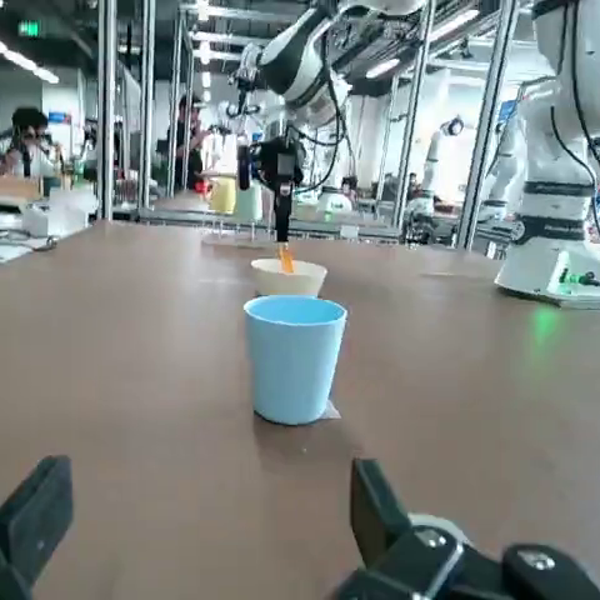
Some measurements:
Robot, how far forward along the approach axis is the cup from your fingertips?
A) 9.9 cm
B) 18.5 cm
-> B
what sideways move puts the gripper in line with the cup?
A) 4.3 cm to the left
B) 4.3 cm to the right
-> B
